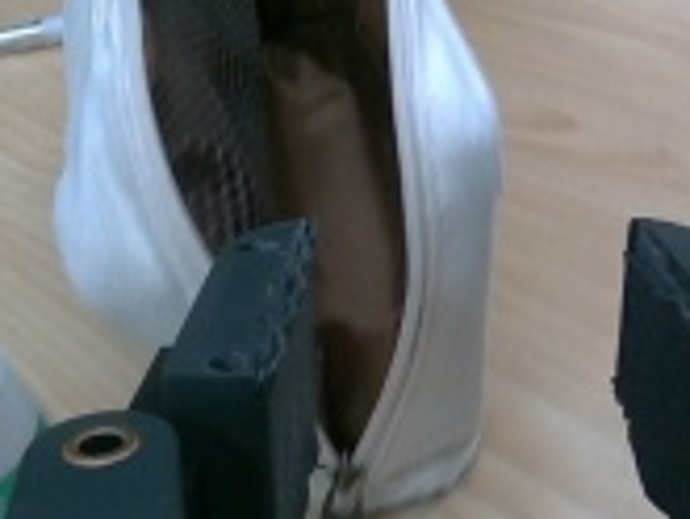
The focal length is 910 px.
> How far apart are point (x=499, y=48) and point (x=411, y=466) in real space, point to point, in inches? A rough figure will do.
7 in.
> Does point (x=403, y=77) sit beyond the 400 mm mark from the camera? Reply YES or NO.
NO.
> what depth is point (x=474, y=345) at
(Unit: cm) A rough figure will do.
18 cm.
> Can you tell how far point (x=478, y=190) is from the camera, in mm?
158 mm.
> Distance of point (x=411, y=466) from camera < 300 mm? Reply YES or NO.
YES.
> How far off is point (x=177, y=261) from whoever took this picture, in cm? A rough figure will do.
16 cm.
